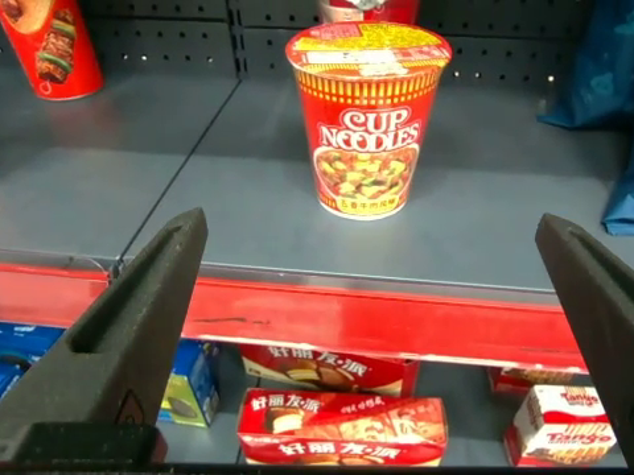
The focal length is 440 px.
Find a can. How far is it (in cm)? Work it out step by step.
Pixel: (42, 21)
Edges: (17, 56), (86, 30)
Size in the image = sqrt((86 - 17)**2 + (56 - 30)**2) = 74 px
Real size ~ 6.6 cm
Distance from the camera = focal length * real size / size in the image = 440 * 6.6 / 74 = 39.2 cm
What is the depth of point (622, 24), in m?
0.348
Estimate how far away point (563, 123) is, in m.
0.406
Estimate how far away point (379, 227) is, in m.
0.296
